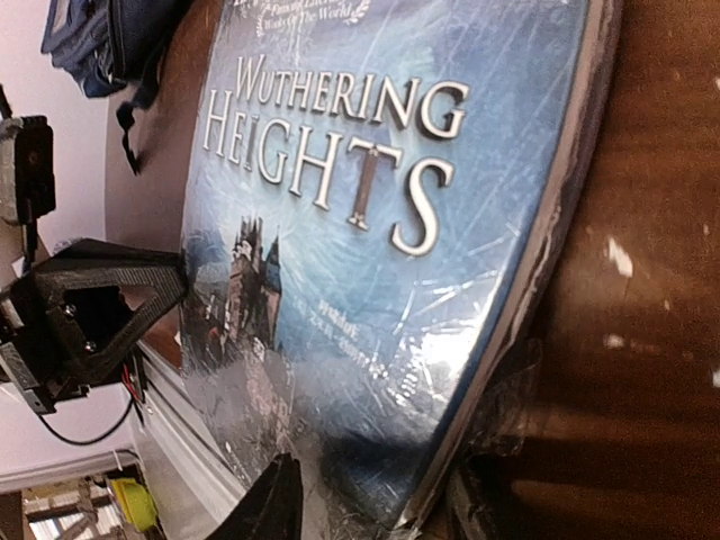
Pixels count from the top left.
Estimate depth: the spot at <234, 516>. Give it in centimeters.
6.2 centimeters
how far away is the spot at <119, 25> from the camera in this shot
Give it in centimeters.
18.6 centimeters
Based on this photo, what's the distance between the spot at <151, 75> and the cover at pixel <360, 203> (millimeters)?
288 millimeters
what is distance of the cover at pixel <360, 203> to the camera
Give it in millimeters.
79 millimeters
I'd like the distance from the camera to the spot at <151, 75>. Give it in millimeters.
254 millimeters
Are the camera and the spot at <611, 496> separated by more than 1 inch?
yes
